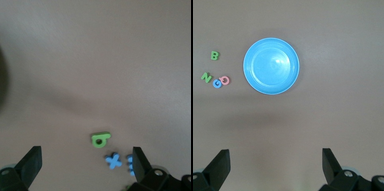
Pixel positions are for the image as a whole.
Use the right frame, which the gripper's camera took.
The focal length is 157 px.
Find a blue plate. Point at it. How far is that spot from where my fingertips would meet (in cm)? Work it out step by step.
Where the fingertips would meet: at (276, 151), depth ≈ 16.4 cm
Blue plate: at (271, 66), depth ≈ 57.2 cm
Ahead = object depth − fingertip depth = 57.2 − 16.4 = 40.8 cm
Right of the fingertips ≈ -4.4 cm
Down from the fingertips ≈ -16.3 cm
Straight-line distance = √(ahead² + right² + down²) = √(40.8² + (-4.4)² + (-16.3)²) = 44.2 cm
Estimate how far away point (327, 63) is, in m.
0.569
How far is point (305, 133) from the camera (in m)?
0.609
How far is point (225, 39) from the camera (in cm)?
56.5
